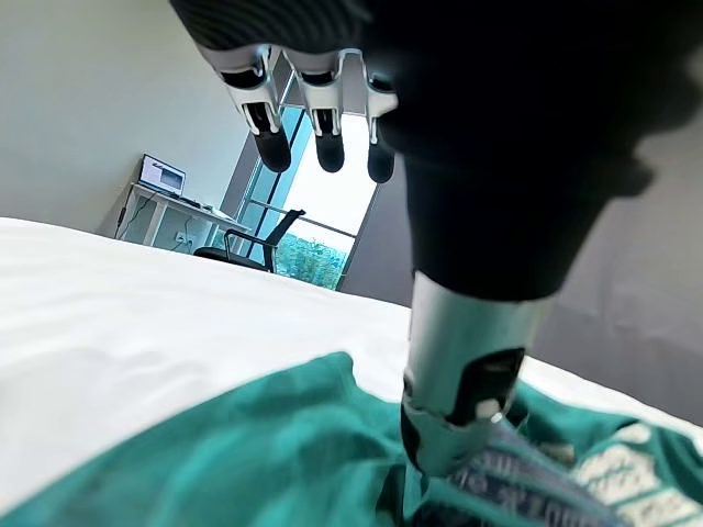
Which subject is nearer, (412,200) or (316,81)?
(412,200)

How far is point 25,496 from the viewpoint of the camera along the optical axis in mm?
96

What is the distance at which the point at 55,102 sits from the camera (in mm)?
1569

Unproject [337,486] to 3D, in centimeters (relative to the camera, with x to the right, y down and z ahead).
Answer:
(-0.8, 7.9, 12.3)

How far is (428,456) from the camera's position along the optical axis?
0.290ft

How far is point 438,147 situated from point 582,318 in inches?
52.81

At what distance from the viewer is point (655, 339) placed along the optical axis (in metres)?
1.044

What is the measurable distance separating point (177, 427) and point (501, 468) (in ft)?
0.403

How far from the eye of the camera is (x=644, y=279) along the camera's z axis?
3.548 ft

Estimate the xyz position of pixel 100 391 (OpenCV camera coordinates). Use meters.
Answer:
(-0.118, 0.053, 0.151)

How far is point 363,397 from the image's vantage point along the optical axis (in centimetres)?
17.6

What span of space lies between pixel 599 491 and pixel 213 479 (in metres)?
0.187

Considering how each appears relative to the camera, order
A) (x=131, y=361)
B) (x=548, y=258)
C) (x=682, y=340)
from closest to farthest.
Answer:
(x=548, y=258) < (x=131, y=361) < (x=682, y=340)

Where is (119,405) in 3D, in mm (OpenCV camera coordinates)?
(-107, 58, 147)

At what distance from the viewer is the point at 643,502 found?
166mm

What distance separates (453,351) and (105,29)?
2410 mm

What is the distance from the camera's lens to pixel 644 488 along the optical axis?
0.576 ft

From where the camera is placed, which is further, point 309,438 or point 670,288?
point 670,288

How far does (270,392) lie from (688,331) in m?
1.357

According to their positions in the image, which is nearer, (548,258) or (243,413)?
(548,258)

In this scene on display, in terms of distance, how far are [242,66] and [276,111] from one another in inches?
1.97

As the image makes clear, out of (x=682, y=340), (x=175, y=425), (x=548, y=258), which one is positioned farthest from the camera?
(x=682, y=340)

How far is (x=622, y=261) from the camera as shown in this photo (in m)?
1.119
